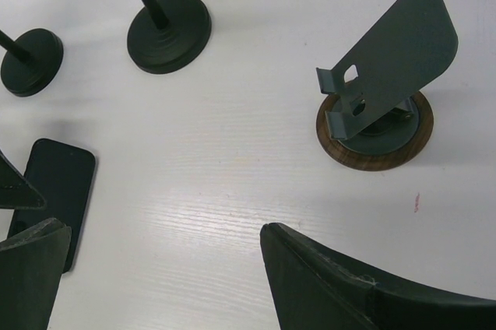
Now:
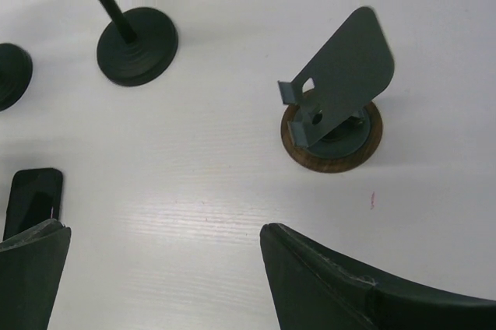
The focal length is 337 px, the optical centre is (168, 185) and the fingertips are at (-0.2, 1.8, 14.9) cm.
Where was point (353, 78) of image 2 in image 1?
[404, 61]
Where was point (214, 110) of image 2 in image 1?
[245, 100]
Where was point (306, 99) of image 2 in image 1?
[347, 88]
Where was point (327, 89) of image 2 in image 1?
[372, 77]
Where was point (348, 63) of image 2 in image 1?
[400, 45]
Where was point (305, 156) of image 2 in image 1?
[342, 151]
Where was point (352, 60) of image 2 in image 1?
[405, 41]
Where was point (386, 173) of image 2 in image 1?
[434, 173]
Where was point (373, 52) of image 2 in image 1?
[432, 30]
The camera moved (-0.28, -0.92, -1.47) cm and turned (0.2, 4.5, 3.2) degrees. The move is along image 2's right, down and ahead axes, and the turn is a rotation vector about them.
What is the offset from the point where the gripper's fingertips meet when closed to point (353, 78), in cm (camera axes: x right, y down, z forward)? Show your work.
In image 1: (404, 61)
Lens distortion: small
With the camera's turn undone = (404, 61) rotated by (-0.2, -4.5, -3.2) degrees = (360, 57)
Parallax in y = 57 - 78 = -21 px
Pixels from centre = 57 - 185 = -128 px
Depth = (focal length * move down - pixels from centre * move ahead) / parallax = (337 * (-0.92) - (-128) * (-1.47)) / (-21) = (-310.04 - 188.16) / (-21) = -498.2 / (-21) = 23.7 cm
Right of the camera = (x - centre x) * depth / focal length = (353 - 168) * 23.7 / 337 = 13.0 cm
Down from the camera = (y - centre y) * depth / focal length = (78 - 185) * 23.7 / 337 = -7.5 cm
Offset = (right, down, depth) - fingertips = (13.0, -7.5, 23.7) - (-0.2, 1.8, 14.9) = (13.2, -9.3, 8.8) cm
Between the fingers? no
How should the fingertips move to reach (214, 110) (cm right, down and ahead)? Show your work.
In image 1: (245, 100)
Lens distortion: small
With the camera's turn undone = (245, 100) rotated by (-0.2, -4.5, -3.2) degrees = (213, 99)
Parallax in y = 99 - 110 = -11 px
Pixels from centre = 99 - 185 = -86 px
Depth = (focal length * move down - pixels from centre * move ahead) / parallax = (337 * (-0.92) - (-86) * (-1.47)) / (-11) = (-310.04 - 126.42) / (-11) = -436.46 / (-11) = 39.7 cm
Right of the camera = (x - centre x) * depth / focal length = (214 - 168) * 39.7 / 337 = 5.4 cm
Down from the camera = (y - centre y) * depth / focal length = (110 - 185) * 39.7 / 337 = -8.8 cm
Offset = (right, down, depth) - fingertips = (5.4, -8.8, 39.7) - (-0.2, 1.8, 14.9) = (5.6, -10.6, 24.8) cm
Between the fingers? no
